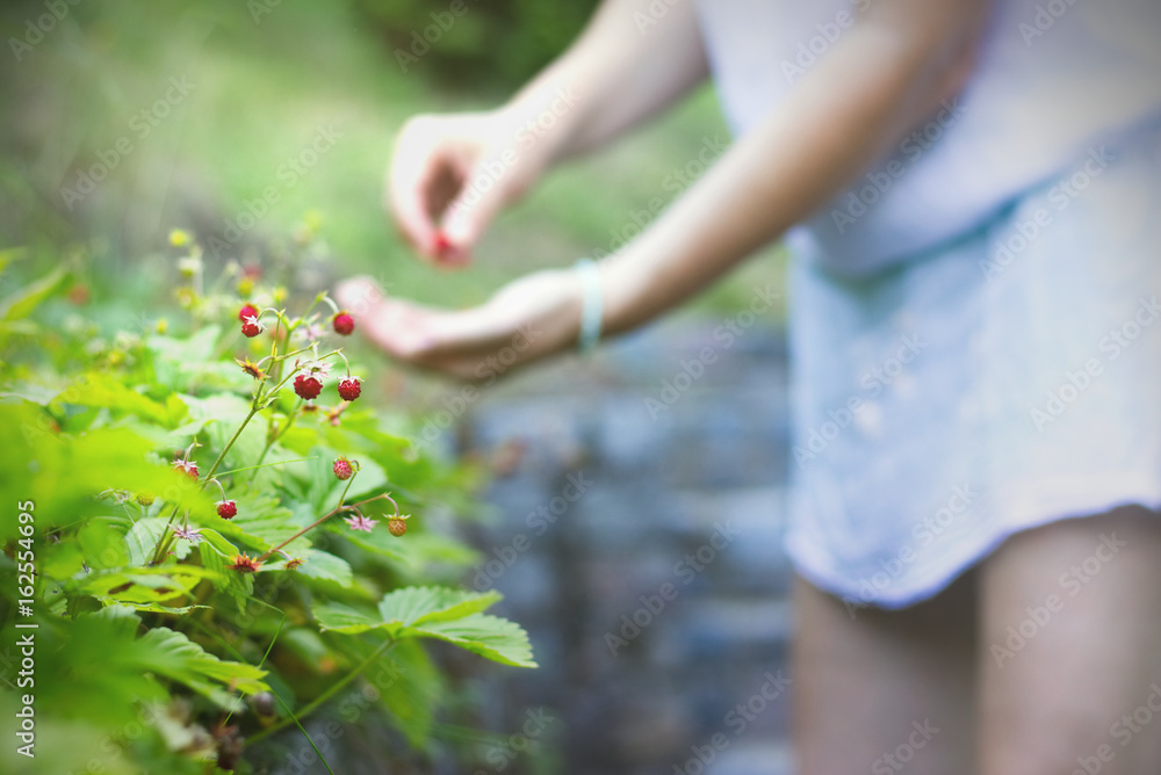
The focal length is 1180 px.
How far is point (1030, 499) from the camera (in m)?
0.582
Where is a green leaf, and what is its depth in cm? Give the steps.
Pixel: (437, 622)
Edge pixels: (316, 606), (527, 636)
Apparent span = sqrt((527 - 316)**2 + (636 - 606)**2) = 213 px
Actual span ~ 8.0 cm
Depth = focal length * actual span / apparent span = 1180 * 8.0 / 213 = 44.3 cm
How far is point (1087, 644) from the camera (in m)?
0.559
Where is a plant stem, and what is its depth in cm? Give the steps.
Pixel: (326, 693)
Edge pixels: (250, 743), (397, 642)
Apparent span = sqrt((397 - 250)**2 + (743 - 642)**2) = 178 px
Actual span ~ 6.8 cm
Depth = focal length * actual span / apparent span = 1180 * 6.8 / 178 = 45.1 cm
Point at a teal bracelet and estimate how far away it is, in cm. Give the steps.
Pixel: (590, 304)
Edge pixels: (589, 259), (590, 350)
Apparent span = sqrt((590 - 589)**2 + (350 - 259)**2) = 91 px
Actual span ~ 5.5 cm
Depth = focal length * actual span / apparent span = 1180 * 5.5 / 91 = 71.3 cm
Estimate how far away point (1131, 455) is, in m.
0.569
